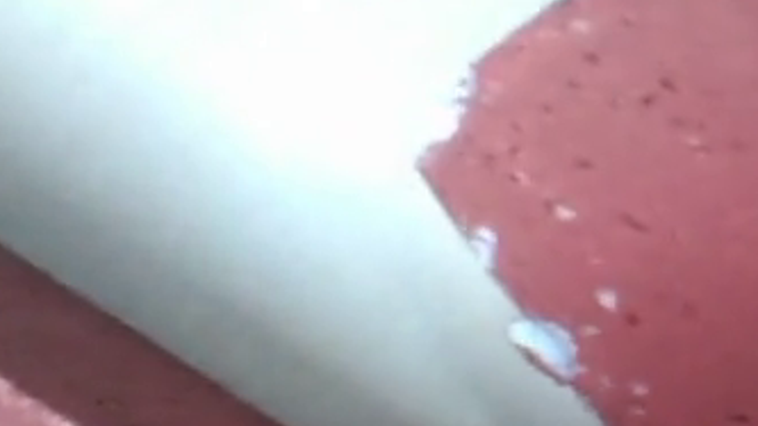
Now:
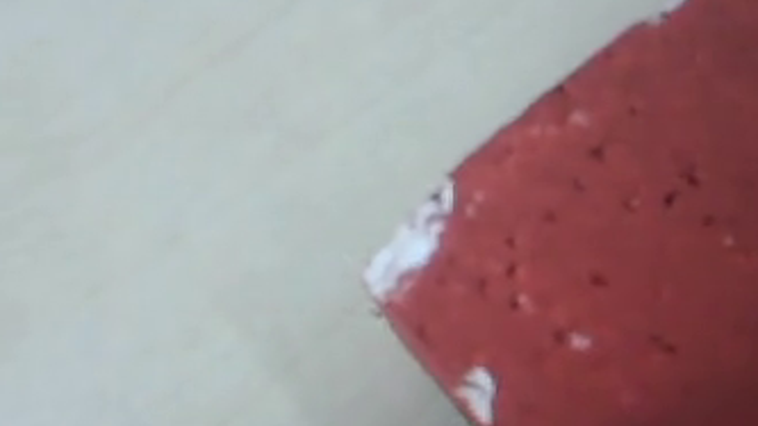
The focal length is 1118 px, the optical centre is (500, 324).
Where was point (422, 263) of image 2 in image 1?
moved
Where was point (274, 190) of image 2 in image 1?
out of view
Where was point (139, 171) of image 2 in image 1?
out of view
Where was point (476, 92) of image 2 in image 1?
out of view
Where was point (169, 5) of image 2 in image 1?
out of view
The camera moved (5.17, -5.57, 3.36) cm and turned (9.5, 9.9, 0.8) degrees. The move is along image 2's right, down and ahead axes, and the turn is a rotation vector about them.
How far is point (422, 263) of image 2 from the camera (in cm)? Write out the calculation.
Match in image 1: it moved, so can't triangulate
Depth ≈ 11.0 cm
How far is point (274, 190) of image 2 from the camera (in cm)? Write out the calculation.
Match in image 1: out of view, so can't triangulate
Depth ≈ 15.7 cm
